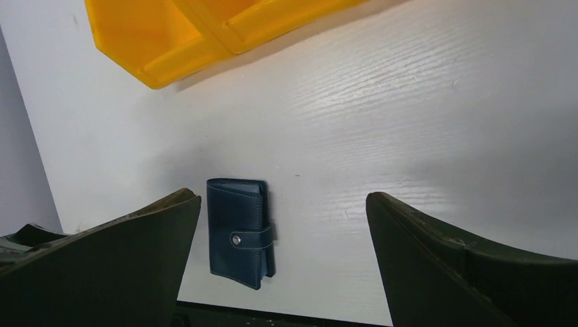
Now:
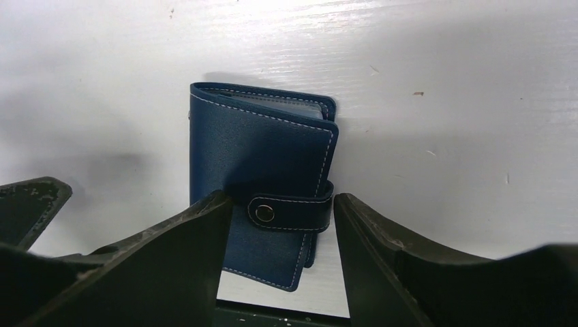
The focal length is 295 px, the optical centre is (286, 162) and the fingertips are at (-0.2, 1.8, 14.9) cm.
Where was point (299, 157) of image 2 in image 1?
[246, 209]
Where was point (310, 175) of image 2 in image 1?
[254, 219]
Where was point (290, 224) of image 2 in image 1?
[249, 245]
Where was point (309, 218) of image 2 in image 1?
[257, 241]
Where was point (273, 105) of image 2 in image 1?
[239, 186]
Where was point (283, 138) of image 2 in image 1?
[240, 202]
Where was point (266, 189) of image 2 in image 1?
[236, 227]
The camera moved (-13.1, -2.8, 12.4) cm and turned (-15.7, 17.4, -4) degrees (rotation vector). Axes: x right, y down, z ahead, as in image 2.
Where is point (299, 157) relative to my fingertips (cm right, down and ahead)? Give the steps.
Same point in image 1: (246, 209)
Lens distortion: small
Corrected for the turn = (246, 209) rotated by (15.7, -17.4, 4) degrees = (147, 121)
Disparity in x = 147 - 299 = -152 px
Pixels from centre = 147 - 286 = -139 px
Depth = (focal length × move right - pixels from centre × move ahead) / disparity = (295 × (-13.1) - (-139) × 12.4) / (-152) = (-3864.5 - (-1723.6)) / (-152) = -2140.9 / (-152) = 14.1 cm
Right of the camera = (x - centre x) × depth / focal length = (299 - 286) × 14.1 / 295 = 0.6 cm
Down from the camera = (y - centre y) × depth / focal length = (157 - 162) × 14.1 / 295 = -0.2 cm
Offset = (right, down, depth) - fingertips = (0.6, -0.2, 14.1) - (-0.2, 1.8, 14.9) = (0.8, -2.0, -0.8) cm
Would closing now pinch that exact spot? no
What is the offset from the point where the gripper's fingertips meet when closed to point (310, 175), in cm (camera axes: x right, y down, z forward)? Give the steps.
Same point in image 1: (254, 219)
Lens distortion: small
Corrected for the turn = (254, 219) rotated by (15.7, -17.4, 4) degrees = (157, 132)
Disparity in x = 157 - 310 = -153 px
Pixels from centre = 157 - 286 = -129 px
Depth = (focal length × move right - pixels from centre × move ahead) / disparity = (295 × (-13.1) - (-129) × 12.4) / (-153) = (-3864.5 - (-1599.6)) / (-153) = -2264.9 / (-153) = 14.8 cm
Right of the camera = (x - centre x) × depth / focal length = (310 - 286) × 14.8 / 295 = 1.2 cm
Down from the camera = (y - centre y) × depth / focal length = (175 - 162) × 14.8 / 295 = 0.7 cm
Offset = (right, down, depth) - fingertips = (1.2, 0.7, 14.8) - (-0.2, 1.8, 14.9) = (1.4, -1.1, -0.1) cm
Would closing now pinch that exact spot? maybe
